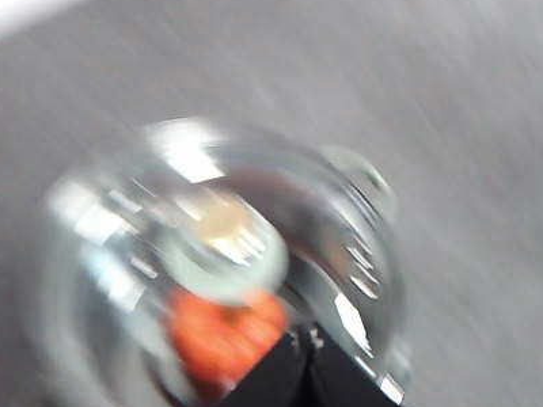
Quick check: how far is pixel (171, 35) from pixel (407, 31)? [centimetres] 28.4 centimetres
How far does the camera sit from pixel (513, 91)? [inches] 27.7 inches
